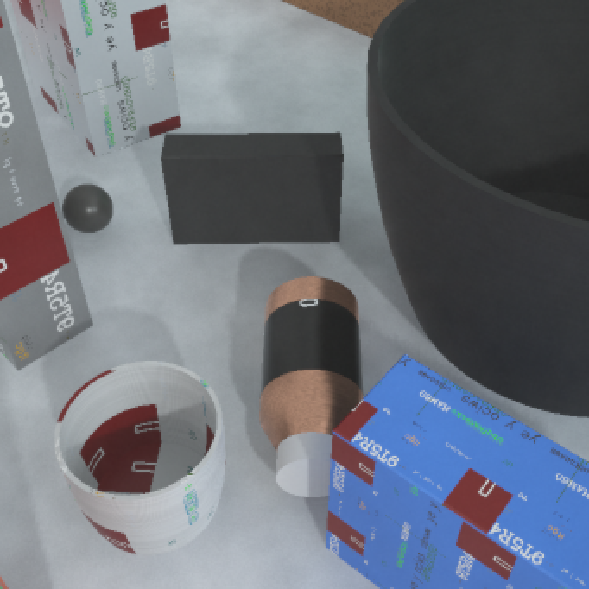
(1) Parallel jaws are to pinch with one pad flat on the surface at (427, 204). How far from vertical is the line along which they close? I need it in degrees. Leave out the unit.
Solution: 84
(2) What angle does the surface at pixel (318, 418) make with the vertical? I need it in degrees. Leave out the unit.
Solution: 60
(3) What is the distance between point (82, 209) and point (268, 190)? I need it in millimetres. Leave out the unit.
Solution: 110
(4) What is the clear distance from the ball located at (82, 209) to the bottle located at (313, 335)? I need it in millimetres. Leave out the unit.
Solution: 127
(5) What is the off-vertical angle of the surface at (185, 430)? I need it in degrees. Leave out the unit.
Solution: 9
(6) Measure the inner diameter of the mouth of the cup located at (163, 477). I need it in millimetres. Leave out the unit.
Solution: 61
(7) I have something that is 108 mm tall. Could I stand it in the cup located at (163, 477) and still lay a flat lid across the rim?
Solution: no
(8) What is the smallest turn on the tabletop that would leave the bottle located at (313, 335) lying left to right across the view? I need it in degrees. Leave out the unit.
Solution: 89
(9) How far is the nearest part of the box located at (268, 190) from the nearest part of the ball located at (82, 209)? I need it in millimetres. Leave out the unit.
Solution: 36
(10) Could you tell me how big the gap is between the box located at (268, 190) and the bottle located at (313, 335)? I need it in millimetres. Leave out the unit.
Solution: 76
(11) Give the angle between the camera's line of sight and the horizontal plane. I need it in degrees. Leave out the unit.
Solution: 46
